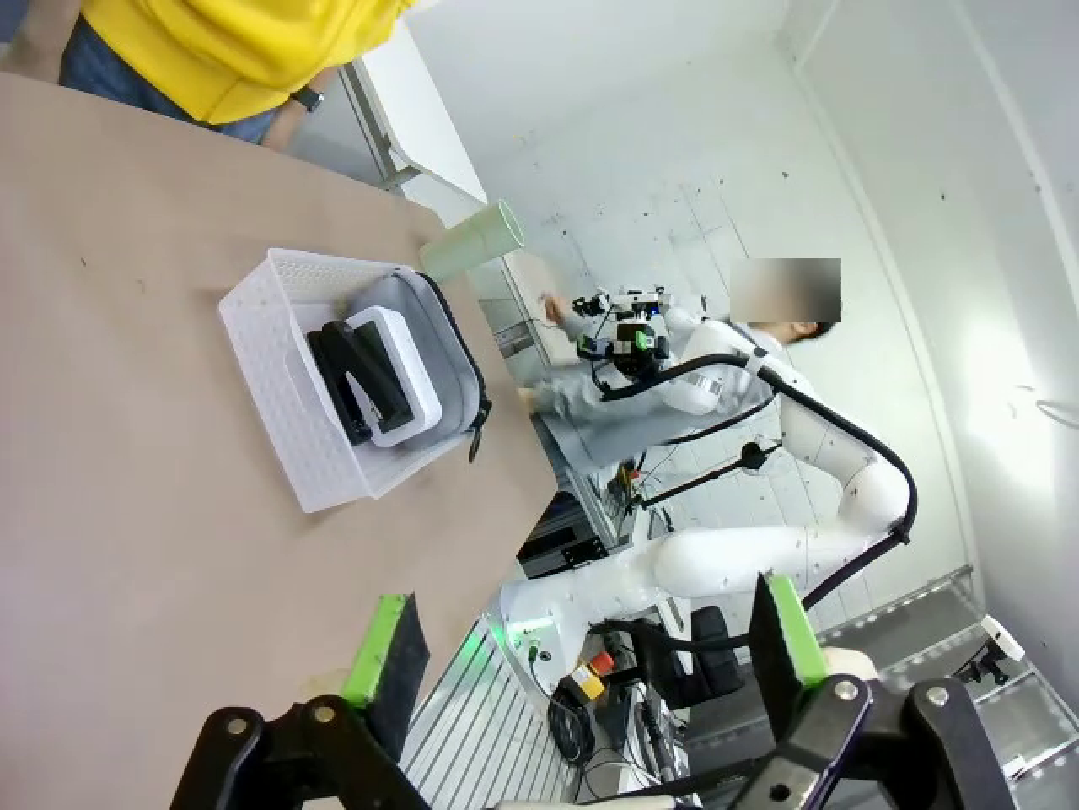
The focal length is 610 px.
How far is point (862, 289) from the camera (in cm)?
312.2
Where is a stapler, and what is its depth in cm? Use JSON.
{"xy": [363, 383], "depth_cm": 56.7}
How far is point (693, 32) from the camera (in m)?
2.711
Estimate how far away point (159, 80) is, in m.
0.521
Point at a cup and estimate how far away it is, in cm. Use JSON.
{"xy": [476, 238], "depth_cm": 93.5}
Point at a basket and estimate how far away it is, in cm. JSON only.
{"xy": [292, 444], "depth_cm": 46.6}
